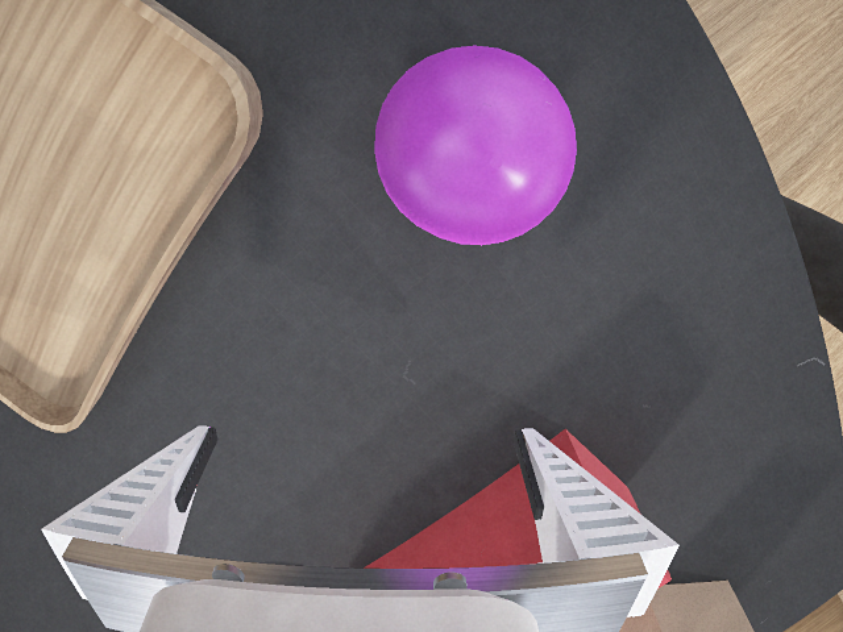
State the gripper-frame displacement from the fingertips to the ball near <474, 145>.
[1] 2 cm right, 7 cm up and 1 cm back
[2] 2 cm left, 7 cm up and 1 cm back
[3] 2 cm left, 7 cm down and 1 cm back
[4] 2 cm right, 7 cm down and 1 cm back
[1]

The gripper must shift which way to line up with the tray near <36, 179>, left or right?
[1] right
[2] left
[2]

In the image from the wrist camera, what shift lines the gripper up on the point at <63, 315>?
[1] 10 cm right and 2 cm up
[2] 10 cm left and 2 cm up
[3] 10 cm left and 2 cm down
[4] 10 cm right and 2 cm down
[2]

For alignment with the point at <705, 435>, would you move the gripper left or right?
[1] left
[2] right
[2]

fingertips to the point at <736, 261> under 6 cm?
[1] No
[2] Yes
[1]

